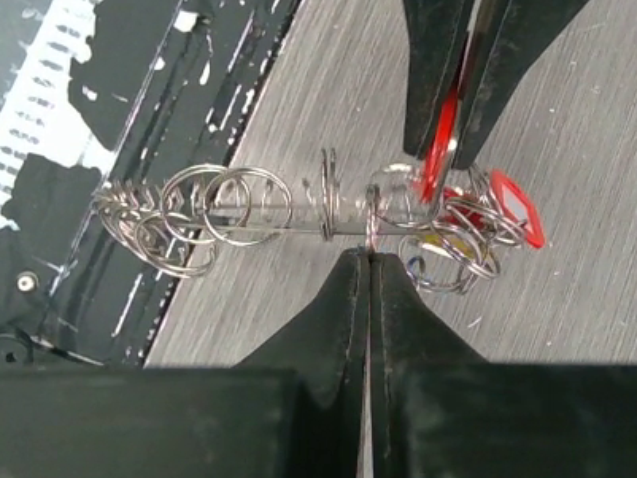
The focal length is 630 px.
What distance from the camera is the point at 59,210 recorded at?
0.374 m

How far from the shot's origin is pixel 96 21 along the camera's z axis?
370 millimetres

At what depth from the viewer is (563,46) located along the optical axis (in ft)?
1.254

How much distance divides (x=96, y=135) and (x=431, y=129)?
283mm

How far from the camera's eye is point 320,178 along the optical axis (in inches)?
14.99

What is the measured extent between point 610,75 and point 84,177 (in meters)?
0.333

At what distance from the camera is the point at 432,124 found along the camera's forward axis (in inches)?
5.41

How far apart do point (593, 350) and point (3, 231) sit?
0.364 m

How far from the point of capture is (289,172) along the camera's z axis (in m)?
0.379

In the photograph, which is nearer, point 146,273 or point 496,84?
point 496,84

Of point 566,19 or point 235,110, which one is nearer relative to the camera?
point 566,19

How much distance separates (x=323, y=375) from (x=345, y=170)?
12.16 inches

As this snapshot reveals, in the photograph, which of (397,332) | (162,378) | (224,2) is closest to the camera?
(162,378)

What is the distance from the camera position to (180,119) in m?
0.376

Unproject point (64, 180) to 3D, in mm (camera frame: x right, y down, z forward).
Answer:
(-146, -35, 374)

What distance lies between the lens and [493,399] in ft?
0.110

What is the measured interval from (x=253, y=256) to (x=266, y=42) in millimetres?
130

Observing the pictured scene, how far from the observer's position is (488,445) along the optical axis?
0.032 meters

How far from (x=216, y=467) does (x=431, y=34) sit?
0.327 ft

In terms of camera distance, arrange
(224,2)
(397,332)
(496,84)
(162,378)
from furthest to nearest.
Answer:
(224,2) > (496,84) > (397,332) > (162,378)

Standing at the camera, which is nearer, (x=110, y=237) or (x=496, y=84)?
(x=496, y=84)

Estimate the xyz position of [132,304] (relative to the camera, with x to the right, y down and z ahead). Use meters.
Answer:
(-0.108, 0.037, 0.380)

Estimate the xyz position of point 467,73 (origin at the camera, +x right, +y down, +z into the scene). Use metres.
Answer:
(0.031, -0.034, 0.125)
